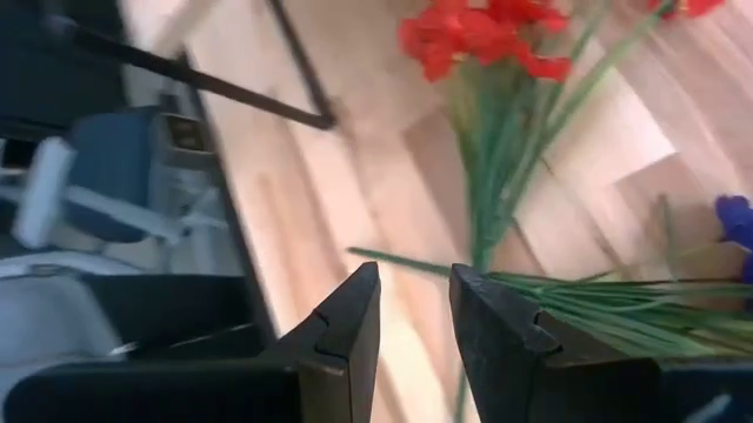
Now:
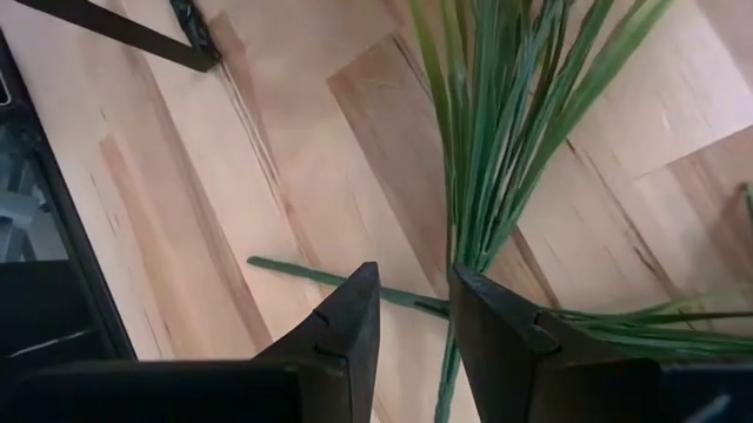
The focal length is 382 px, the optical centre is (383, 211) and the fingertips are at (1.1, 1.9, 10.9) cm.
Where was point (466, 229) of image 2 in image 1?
[480, 222]
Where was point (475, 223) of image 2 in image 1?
[485, 218]
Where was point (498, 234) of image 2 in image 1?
[500, 226]
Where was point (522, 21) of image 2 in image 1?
[510, 104]
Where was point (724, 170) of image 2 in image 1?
[650, 186]
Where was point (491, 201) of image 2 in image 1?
[494, 203]
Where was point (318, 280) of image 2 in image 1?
[391, 260]
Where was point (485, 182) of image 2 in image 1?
[489, 191]
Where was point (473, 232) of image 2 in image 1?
[484, 223]
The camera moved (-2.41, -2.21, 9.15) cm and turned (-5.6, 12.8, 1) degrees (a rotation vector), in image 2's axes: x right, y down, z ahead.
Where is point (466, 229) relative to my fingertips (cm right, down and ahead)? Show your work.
Same point in image 1: (480, 222)
Lens distortion: small
Corrected for the turn = (480, 222) rotated by (5.6, -12.8, -1) degrees = (393, 184)
Disparity in x = 393 - 466 = -73 px
Pixels from centre = 393 - 383 = 10 px
Depth = (focal length * move right - pixels from centre * move ahead) / disparity = (382 * (-2.41) - 10 * 9.15) / (-73) = (-920.62 - 91.5) / (-73) = -1012.12 / (-73) = 13.9 cm
Right of the camera = (x - centre x) * depth / focal length = (466 - 383) * 13.9 / 382 = 3.0 cm
Down from the camera = (y - centre y) * depth / focal length = (229 - 211) * 13.9 / 382 = 0.7 cm
From the fingertips = (right, down, depth) - fingertips = (3.0, 0.7, 13.9) - (1.1, 1.9, 10.9) = (1.9, -1.2, 3.0) cm
If I closed now, would that point be between the fingertips? no
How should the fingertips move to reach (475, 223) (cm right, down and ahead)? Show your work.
Same point in image 1: (485, 218)
Lens distortion: small
Corrected for the turn = (485, 218) rotated by (5.6, -12.8, -1) degrees = (397, 180)
Disparity in x = 397 - 475 = -78 px
Pixels from centre = 397 - 383 = 14 px
Depth = (focal length * move right - pixels from centre * move ahead) / disparity = (382 * (-2.41) - 14 * 9.15) / (-78) = (-920.62 - 128.1) / (-78) = -1048.72 / (-78) = 13.4 cm
Right of the camera = (x - centre x) * depth / focal length = (475 - 383) * 13.4 / 382 = 3.2 cm
Down from the camera = (y - centre y) * depth / focal length = (223 - 211) * 13.4 / 382 = 0.4 cm
From the fingertips = (right, down, depth) - fingertips = (3.2, 0.4, 13.4) - (1.1, 1.9, 10.9) = (2.1, -1.5, 2.5) cm
If I closed now, would that point be between the fingertips? no
